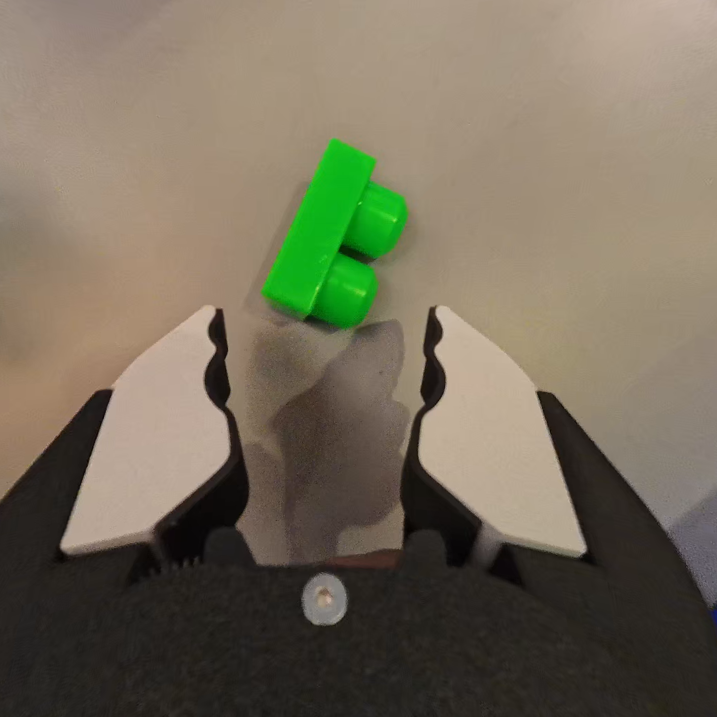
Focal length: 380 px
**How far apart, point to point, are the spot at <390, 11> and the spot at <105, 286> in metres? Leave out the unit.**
0.184

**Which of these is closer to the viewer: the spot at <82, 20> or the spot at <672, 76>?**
spot at <82, 20>

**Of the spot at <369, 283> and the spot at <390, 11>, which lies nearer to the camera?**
spot at <369, 283>

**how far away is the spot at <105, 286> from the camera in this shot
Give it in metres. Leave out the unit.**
0.156

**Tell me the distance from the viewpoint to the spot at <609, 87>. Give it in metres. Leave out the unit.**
0.179

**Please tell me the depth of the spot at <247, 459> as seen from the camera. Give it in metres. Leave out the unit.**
0.160

